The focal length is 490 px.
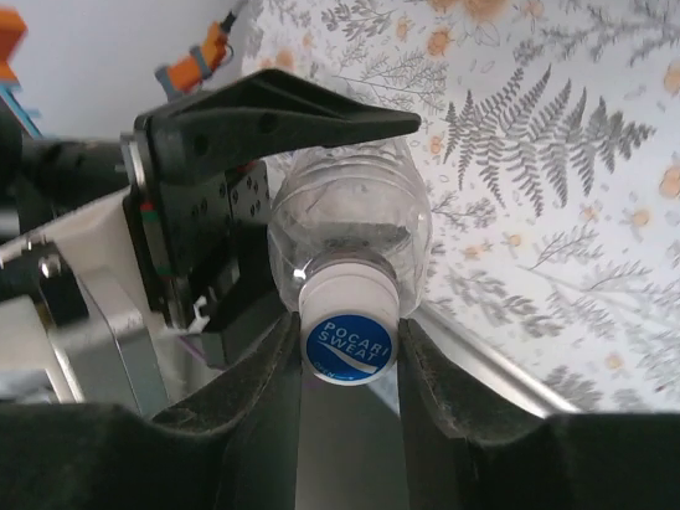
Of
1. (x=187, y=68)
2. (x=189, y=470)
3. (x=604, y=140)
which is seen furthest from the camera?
(x=187, y=68)

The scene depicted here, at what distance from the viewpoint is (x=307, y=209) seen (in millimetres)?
178

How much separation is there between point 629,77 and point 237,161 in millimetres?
245

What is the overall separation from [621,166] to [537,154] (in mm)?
58

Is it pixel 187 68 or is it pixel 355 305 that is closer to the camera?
pixel 355 305

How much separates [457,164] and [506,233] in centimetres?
7.2

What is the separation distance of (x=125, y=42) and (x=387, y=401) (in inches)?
26.52

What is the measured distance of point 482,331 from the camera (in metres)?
0.397

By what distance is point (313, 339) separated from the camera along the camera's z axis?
5.13 inches

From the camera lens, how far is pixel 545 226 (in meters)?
0.341

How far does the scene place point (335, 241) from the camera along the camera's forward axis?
171mm

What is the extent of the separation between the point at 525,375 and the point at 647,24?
0.812 ft

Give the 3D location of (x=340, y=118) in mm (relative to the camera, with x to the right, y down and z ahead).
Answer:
(0, -56, 203)

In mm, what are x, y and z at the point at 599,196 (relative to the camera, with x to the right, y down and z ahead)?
(168, -38, 309)

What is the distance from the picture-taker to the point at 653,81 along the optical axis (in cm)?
27.7

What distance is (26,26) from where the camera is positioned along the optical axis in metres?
0.557

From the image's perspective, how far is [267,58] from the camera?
0.603 m

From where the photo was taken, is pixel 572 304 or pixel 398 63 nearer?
pixel 572 304

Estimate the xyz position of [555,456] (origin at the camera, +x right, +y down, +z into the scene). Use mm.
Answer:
(15, 14, 33)

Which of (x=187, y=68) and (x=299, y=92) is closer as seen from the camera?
(x=299, y=92)

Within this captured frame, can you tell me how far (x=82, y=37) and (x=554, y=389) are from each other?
0.634 m

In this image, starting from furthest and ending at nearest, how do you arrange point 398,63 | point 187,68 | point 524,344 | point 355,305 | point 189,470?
point 187,68 → point 398,63 → point 524,344 → point 355,305 → point 189,470

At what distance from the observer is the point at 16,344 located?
15.4 centimetres
